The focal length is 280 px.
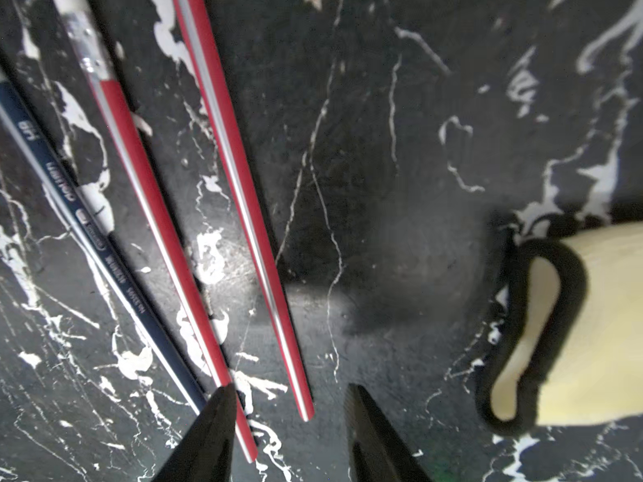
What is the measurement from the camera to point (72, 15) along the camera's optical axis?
63 millimetres

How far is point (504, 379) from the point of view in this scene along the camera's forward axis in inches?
4.39

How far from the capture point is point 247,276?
0.333ft

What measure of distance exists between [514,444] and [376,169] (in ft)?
0.468

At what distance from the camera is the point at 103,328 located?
113mm

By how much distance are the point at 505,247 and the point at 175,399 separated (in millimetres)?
157

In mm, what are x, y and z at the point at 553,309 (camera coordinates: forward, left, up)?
(84, -63, -18)

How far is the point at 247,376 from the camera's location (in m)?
0.124

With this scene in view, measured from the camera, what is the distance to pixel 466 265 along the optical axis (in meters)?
0.099

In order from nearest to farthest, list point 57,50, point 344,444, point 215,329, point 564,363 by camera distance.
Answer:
point 57,50, point 564,363, point 215,329, point 344,444

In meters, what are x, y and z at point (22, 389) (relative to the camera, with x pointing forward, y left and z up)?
(0.133, 0.166, -0.077)

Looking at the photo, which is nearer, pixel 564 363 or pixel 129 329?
pixel 564 363

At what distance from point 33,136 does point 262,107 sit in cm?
7.2

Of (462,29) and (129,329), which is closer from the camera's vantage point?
(462,29)

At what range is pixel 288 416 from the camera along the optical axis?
0.445ft

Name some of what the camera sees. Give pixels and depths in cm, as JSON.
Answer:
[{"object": "black strap", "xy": [563, 338], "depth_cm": 8.6}]

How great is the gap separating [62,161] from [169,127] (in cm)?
4.2

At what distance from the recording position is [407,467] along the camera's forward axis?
0.064 metres
